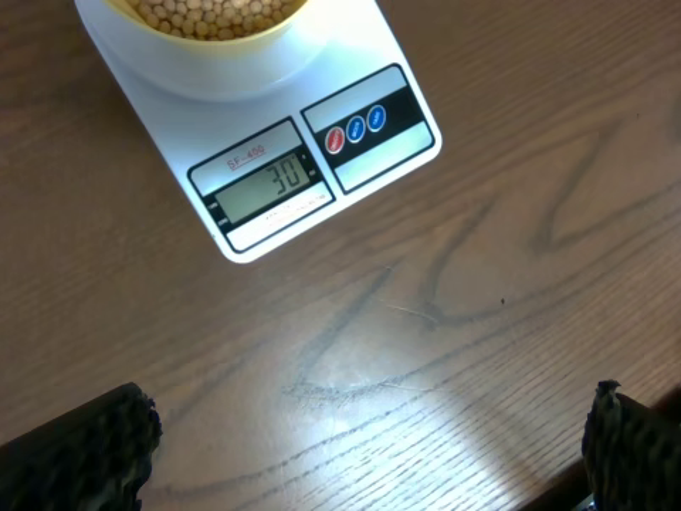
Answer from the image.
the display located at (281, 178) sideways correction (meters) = 0.055 left
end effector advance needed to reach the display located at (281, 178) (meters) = 0.191
